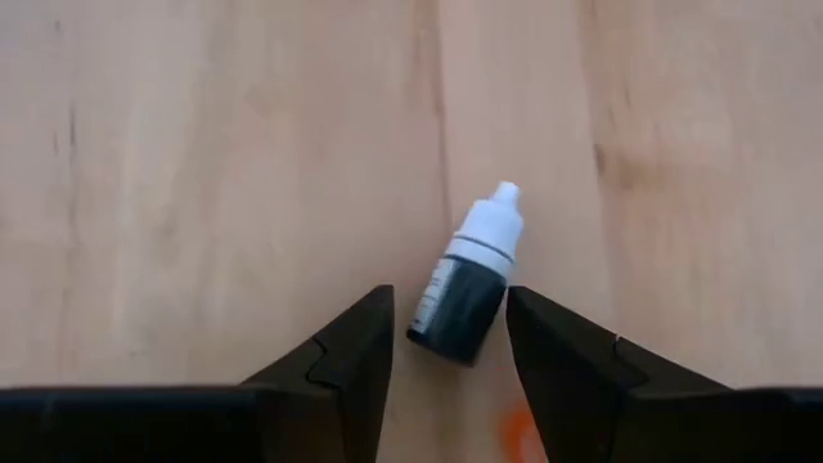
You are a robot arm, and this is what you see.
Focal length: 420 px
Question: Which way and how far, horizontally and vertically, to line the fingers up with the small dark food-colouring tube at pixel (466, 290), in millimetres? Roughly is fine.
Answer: right: 2, up: 9

